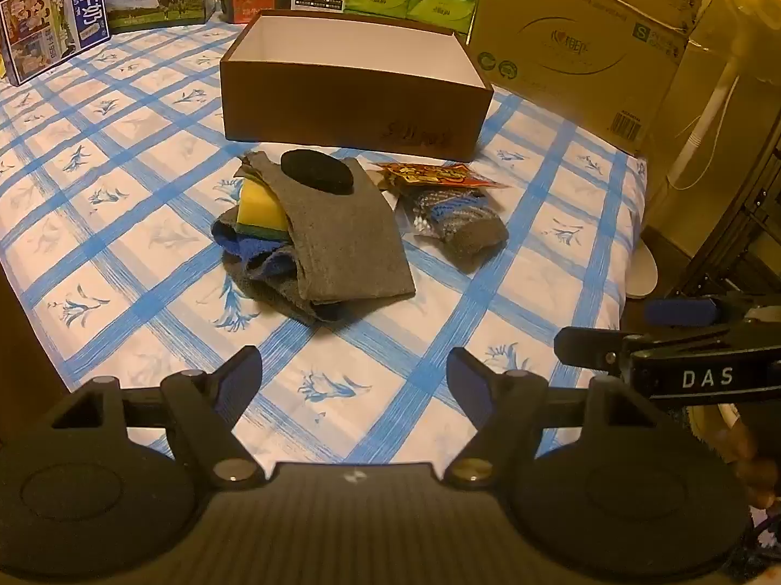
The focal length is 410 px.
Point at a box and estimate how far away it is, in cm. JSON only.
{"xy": [319, 78], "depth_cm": 44.8}
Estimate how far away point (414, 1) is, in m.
0.692
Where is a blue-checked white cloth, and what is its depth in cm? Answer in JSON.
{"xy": [102, 166], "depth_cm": 45.9}
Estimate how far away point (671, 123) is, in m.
0.842
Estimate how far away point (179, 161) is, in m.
0.480
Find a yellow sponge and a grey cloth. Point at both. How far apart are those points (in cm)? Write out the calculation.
Yellow sponge: pixel (262, 218), depth ≈ 33.7 cm
Grey cloth: pixel (346, 240), depth ≈ 35.2 cm
Difference across the image ≈ 7.3 cm
Depth difference = 35.2 - 33.7 = 1.5 cm
Distance = sqrt(difference across the image^2 + depth difference^2) = sqrt(7.3^2 + 1.5^2) = 7.5 cm
